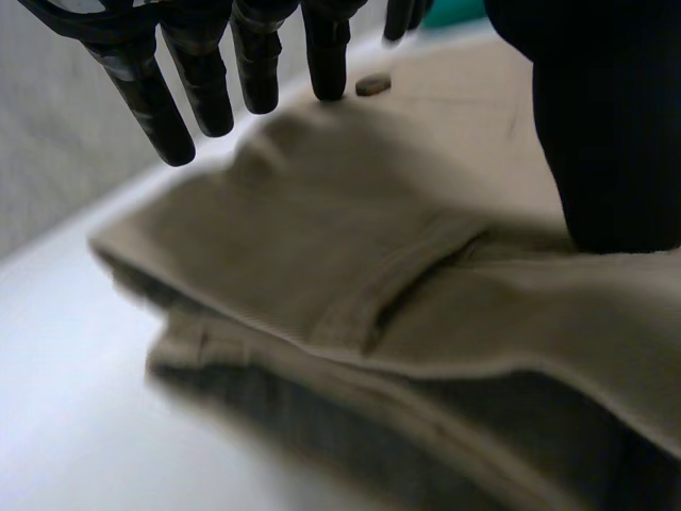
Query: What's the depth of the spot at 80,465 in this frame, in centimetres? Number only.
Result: 17.9
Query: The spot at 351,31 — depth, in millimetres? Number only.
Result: 779
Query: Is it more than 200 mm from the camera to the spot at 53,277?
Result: Yep.
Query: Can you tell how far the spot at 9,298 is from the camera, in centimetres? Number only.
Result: 37.9
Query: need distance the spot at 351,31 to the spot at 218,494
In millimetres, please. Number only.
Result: 812
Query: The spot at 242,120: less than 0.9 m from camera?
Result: Yep.
